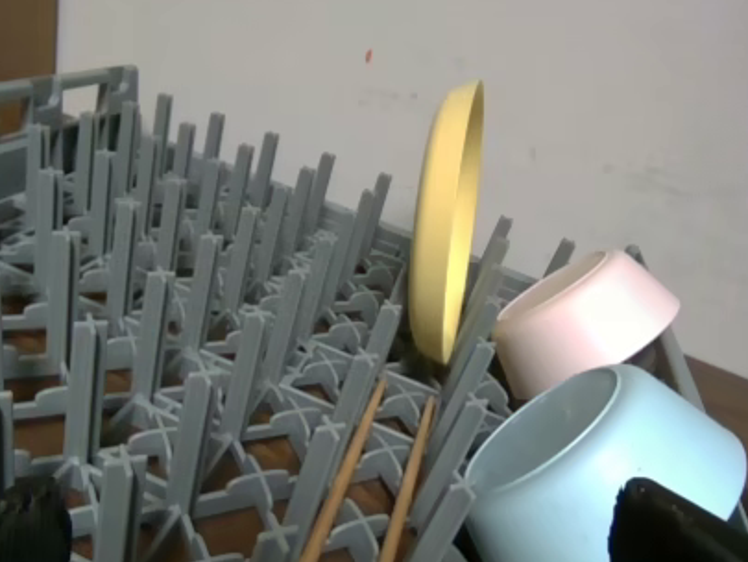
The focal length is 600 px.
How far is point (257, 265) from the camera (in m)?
0.463
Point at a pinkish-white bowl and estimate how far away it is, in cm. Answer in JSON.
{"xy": [597, 309], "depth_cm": 34.0}
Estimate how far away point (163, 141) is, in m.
0.562
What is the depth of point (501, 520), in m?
0.229
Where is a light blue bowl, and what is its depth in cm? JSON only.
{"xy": [610, 429], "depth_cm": 21.9}
